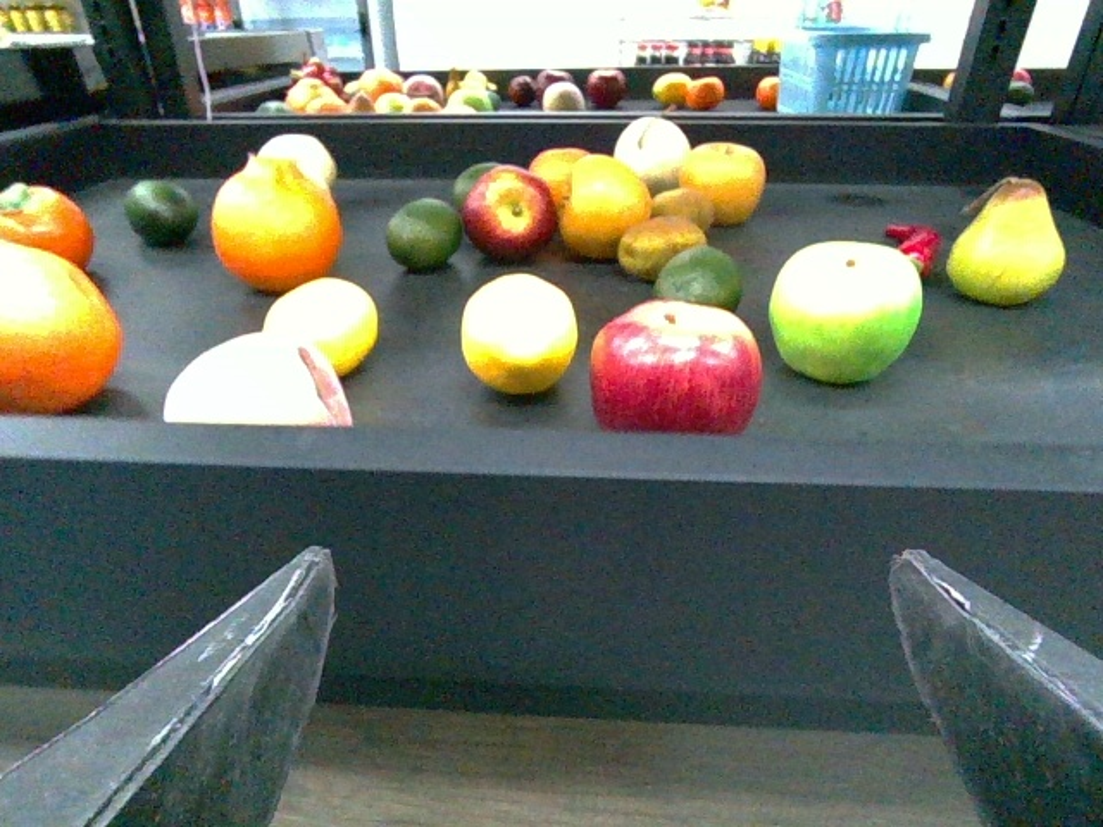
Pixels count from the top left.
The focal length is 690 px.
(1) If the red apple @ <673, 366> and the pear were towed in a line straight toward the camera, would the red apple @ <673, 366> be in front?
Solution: Yes
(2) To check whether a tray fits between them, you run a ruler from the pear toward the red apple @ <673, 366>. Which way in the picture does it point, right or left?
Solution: Left
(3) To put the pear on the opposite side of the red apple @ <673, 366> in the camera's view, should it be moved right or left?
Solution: Left
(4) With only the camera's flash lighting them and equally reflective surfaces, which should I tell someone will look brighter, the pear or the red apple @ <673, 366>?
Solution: The red apple
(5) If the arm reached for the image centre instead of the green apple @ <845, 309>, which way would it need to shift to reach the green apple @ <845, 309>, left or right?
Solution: Right
